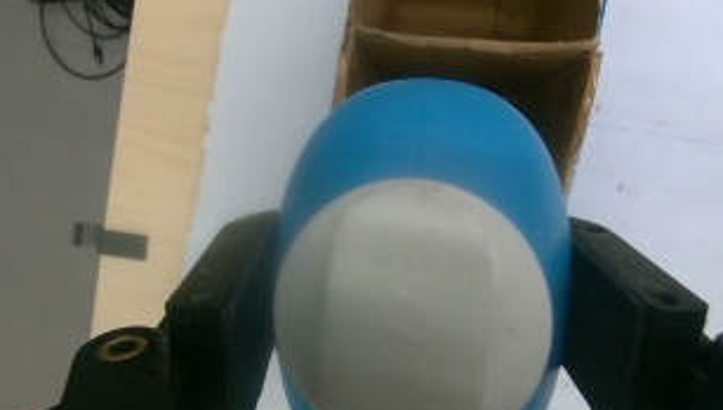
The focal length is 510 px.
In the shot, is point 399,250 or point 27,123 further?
point 27,123

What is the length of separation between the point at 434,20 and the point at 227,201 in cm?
20.2

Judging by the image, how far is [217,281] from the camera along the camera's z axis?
3.03 inches

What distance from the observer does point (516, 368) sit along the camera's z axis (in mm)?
71

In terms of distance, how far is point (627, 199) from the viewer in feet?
1.158

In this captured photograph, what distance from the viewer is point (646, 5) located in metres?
0.354

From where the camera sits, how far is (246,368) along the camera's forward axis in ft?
0.258

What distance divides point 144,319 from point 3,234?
1018 mm

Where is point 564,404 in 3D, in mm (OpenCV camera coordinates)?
(143, 140, 356)

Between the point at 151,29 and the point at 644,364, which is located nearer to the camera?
the point at 644,364

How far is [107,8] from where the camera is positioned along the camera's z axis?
1.164 metres

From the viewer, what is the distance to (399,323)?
0.230 feet

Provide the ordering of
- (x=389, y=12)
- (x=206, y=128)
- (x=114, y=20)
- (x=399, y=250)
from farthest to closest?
1. (x=114, y=20)
2. (x=206, y=128)
3. (x=389, y=12)
4. (x=399, y=250)

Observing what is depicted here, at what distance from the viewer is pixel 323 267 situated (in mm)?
72

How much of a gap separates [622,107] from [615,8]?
0.226 ft

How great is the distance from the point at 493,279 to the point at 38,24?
4.677 ft

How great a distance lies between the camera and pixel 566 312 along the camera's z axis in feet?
0.301

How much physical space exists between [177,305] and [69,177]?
127.4cm

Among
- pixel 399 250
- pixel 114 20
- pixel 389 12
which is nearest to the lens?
pixel 399 250

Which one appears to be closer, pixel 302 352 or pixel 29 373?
pixel 302 352

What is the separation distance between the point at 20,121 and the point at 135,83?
1.000m

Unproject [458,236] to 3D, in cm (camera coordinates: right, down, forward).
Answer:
(1.3, 0.4, 7.1)

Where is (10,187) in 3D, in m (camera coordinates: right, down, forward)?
(-0.820, -0.041, 1.185)
